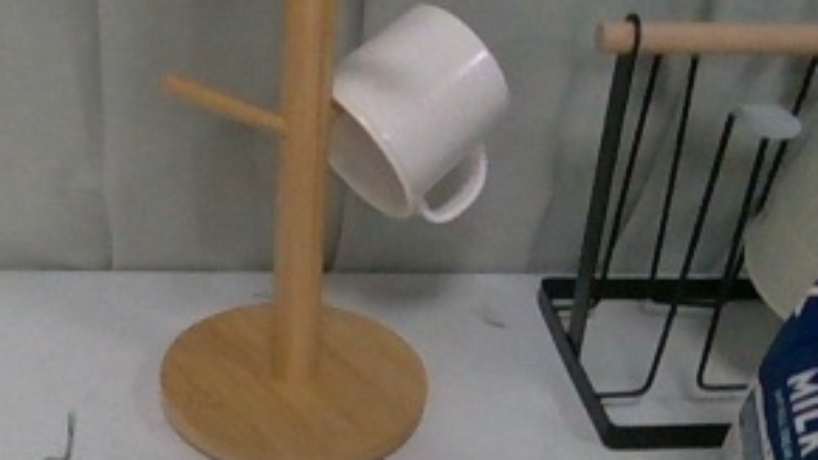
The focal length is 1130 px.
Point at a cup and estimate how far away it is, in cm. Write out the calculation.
Pixel: (421, 94)
Endpoints: (385, 212), (444, 12)
Apparent size = √((444 - 385)² + (212 - 12)²) = 209 px
Actual size ≈ 9.0 cm
Depth = focal length · actual size / apparent size = 1130 · 9.0 / 209 = 48.7 cm
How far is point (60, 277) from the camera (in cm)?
63.2
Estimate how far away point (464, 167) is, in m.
0.52
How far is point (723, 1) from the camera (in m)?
0.54
